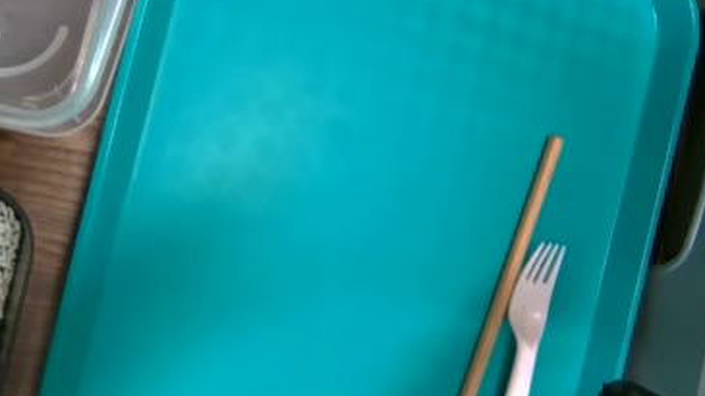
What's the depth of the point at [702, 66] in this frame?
37.0 cm.
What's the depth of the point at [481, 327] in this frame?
34.9 cm.
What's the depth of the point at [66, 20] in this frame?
25.8 cm.
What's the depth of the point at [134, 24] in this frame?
25.9 cm.
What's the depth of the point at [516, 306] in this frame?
34.9 cm.
